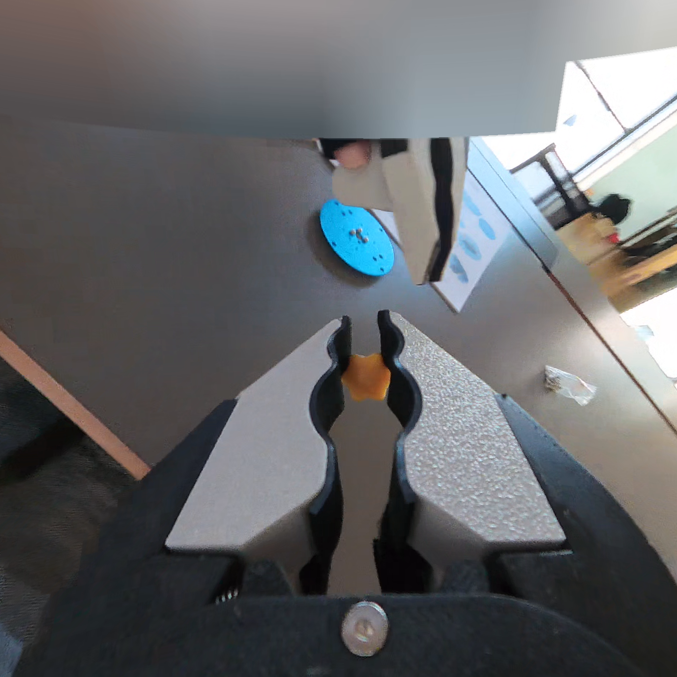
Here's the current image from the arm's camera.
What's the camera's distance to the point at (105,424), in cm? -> 19.4 cm.
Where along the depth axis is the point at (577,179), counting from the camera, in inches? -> 119.5 in.
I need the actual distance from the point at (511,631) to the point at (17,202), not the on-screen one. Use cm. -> 27.1 cm.
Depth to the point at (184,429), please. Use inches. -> 8.3 in.
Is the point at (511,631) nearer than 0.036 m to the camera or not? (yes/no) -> No.
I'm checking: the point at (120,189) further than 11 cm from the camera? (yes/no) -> Yes.
